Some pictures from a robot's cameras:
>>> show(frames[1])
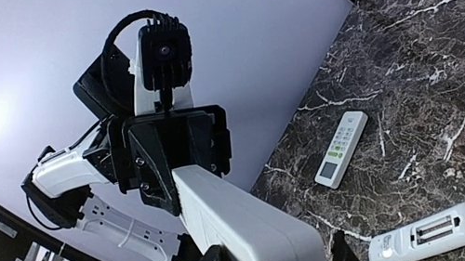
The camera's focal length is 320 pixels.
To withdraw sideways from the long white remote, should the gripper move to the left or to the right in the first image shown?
Left.
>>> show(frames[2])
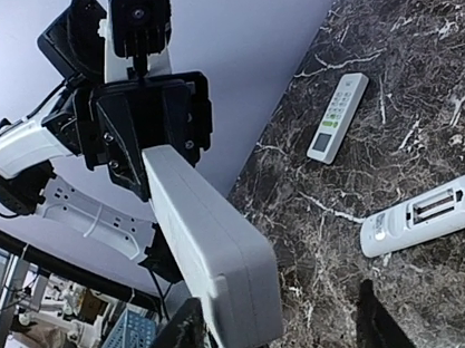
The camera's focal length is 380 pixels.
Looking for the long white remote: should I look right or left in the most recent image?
Right.
